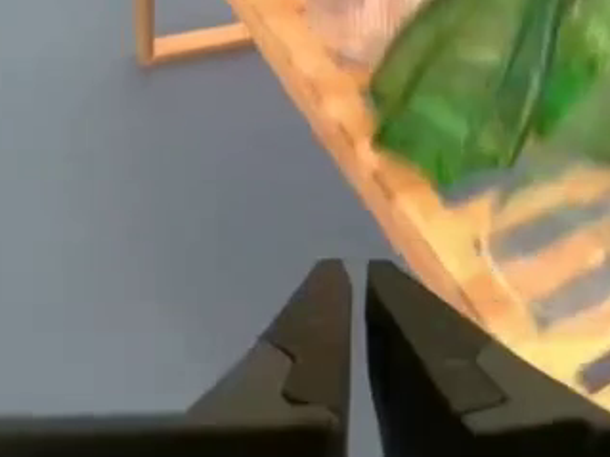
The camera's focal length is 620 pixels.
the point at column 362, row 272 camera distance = 41.3 cm.
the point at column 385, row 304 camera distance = 9.2 cm.
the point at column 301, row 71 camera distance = 25.9 cm.
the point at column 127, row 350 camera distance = 35.3 cm.
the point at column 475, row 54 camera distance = 21.3 cm.
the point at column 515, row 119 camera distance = 22.2 cm.
